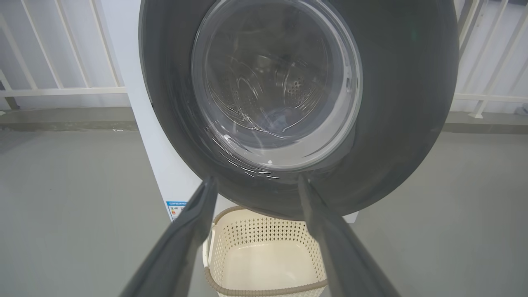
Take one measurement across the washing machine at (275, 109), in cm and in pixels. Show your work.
Real size ≈ 52.2 cm
Opposite edges: (133, 109), (448, 109)
Size in pixels = 448 - 133 = 315 px
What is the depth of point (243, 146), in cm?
43.9
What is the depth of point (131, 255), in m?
0.537
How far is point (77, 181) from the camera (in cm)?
75.9
